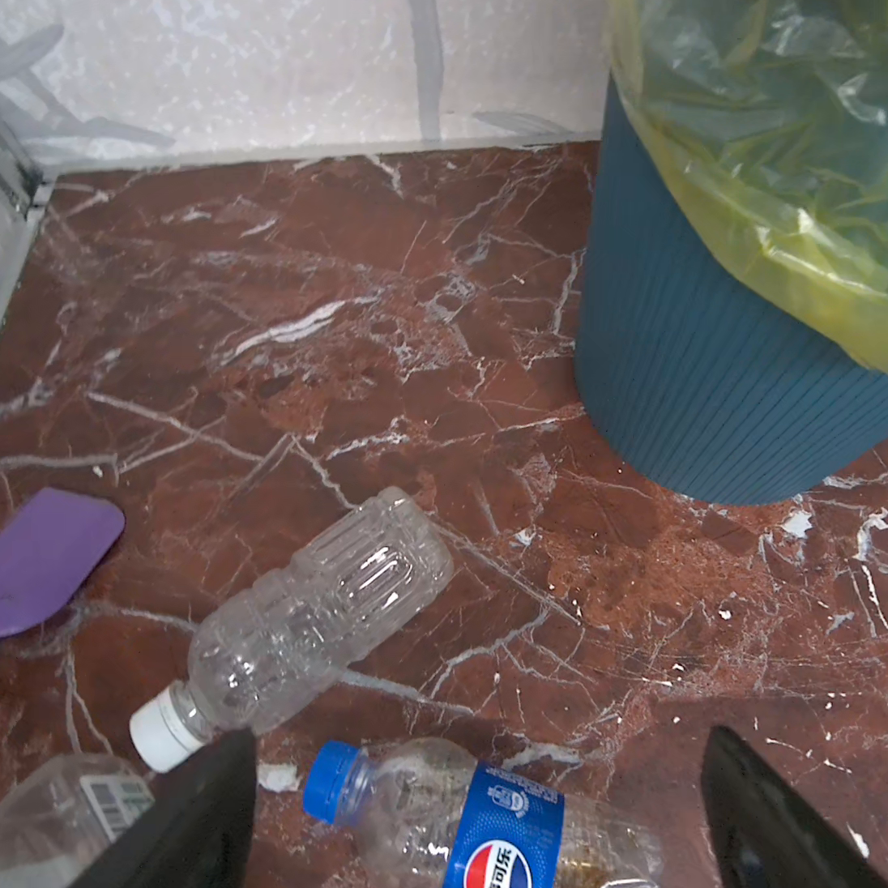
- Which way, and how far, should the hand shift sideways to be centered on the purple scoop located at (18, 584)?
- Left by 250 millimetres.
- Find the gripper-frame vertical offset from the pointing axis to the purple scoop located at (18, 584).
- Down by 107 millimetres.
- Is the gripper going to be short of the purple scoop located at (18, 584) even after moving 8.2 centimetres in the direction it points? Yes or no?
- Yes.
